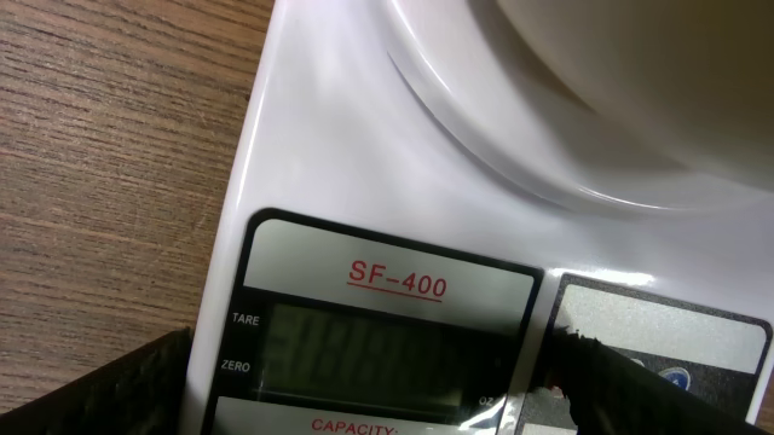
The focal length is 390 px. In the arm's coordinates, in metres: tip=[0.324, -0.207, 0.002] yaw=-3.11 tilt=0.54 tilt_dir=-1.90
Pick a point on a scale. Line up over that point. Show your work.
Scale: at (404, 260)
Where the gripper would land: (383, 357)
Error right in the image ≈ 0.002 m
Error up in the image ≈ 0.025 m
Image right, in the arm's axes = (cos(yaw), sin(yaw)) = (cos(-3.11), sin(-3.11)) = (-1.000, -0.032)
Image up, in the arm's axes = (-sin(yaw), cos(yaw)) = (0.032, -1.000)
Move = error right · image right + error up · image up = 0.002 · (-1.000, -0.032) + 0.025 · (0.032, -1.000) = (-0.001, -0.025) m
New position = tip + move = (0.324, -0.207) + (-0.001, -0.025) = (0.323, -0.232) m
Distance to move = √((-0.001)² + (-0.025)²) = 0.025 m
Already lined up (within 0.02 m)? 0.025 ≥ 0.02, so no
